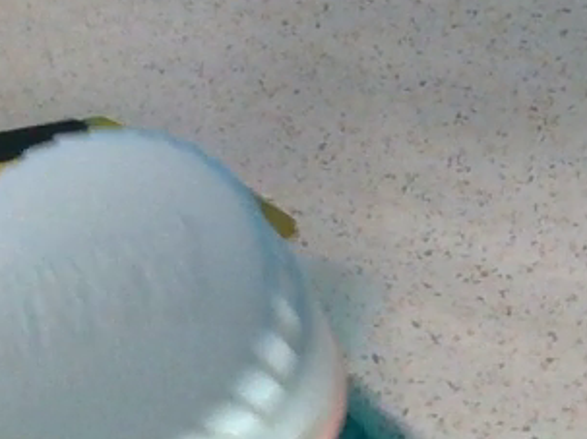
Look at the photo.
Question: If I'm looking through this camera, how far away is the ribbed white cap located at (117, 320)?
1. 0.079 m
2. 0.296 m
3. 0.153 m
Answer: 1

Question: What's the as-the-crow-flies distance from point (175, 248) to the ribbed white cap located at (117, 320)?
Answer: 0.010 m

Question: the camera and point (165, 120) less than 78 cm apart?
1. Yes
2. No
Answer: 1

